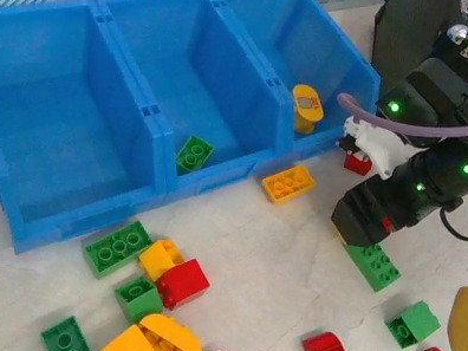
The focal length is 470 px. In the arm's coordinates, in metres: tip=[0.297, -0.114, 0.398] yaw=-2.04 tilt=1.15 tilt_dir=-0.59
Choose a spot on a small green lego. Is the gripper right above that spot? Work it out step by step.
Small green lego: pixel (106, 254)
Where the gripper would land: below the picture
Error right in the picture ≈ -0.014 m
Error up in the picture ≈ 0.171 m
Picture right, in the arm's axes = (cos(yaw), sin(yaw)) = (cos(-2.04), sin(-2.04)) = (-0.452, -0.892)
Picture up, in the arm's axes = (-sin(yaw), cos(yaw)) = (0.892, -0.452)
Move = error right × picture right + error up × picture up = -0.014 × (-0.452, -0.892) + 0.171 × (0.892, -0.452) = (0.159, -0.065) m
Target = tip + move = (0.297, -0.114) + (0.159, -0.065) = (0.456, -0.179) m
Distance to move = √(0.159² + (-0.065)²) = 0.172 m
Lined up (within 0.02 m)? 0.172 ≥ 0.02, so no
